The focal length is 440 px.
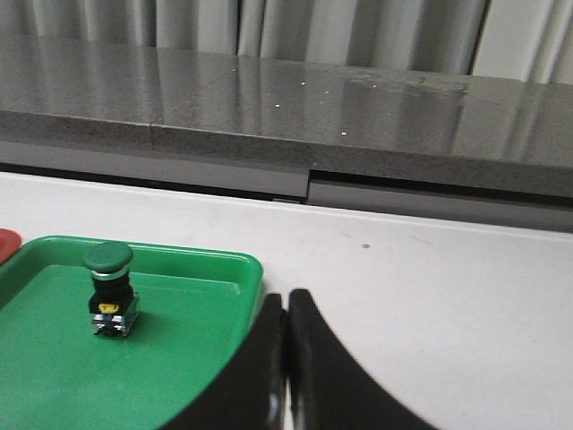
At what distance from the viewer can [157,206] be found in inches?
23.74

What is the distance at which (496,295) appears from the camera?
1.556 feet

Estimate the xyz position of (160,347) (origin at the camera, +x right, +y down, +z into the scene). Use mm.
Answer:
(-106, 122, 382)

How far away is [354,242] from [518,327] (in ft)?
0.647

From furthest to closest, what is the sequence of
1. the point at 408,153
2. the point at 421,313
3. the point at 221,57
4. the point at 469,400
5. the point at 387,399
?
the point at 221,57 > the point at 408,153 > the point at 421,313 > the point at 469,400 > the point at 387,399

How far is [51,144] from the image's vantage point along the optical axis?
64.5 cm

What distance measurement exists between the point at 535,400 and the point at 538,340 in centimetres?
7.8

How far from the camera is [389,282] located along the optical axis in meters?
0.483

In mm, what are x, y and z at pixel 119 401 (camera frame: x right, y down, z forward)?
(-122, 147, 332)

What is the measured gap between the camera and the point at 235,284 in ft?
1.512

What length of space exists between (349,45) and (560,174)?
68.8 centimetres

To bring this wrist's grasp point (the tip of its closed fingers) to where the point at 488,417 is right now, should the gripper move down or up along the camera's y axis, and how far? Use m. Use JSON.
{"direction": "down", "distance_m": 0.130}

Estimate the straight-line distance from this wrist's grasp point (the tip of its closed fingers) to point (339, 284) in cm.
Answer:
36.6

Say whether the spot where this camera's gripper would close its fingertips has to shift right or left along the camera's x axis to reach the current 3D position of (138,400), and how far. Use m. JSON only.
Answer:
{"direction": "left", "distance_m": 0.112}

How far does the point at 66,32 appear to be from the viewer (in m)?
1.103

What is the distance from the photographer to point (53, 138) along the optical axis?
0.629 m

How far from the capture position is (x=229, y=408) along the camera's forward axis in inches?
2.59

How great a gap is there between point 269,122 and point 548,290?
41.0cm

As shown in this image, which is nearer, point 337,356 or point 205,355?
point 337,356

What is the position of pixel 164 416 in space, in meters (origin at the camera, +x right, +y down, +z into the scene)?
(-0.087, 0.154, 0.323)

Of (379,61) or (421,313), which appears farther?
(379,61)

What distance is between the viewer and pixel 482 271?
510mm

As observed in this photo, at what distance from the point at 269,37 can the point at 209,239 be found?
705 mm

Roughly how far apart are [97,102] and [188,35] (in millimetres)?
482

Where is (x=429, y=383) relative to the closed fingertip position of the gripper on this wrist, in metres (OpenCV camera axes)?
(0.117, 0.115, 0.248)

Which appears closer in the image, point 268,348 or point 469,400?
point 268,348

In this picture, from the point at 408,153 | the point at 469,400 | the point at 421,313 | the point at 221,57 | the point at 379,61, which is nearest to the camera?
the point at 469,400
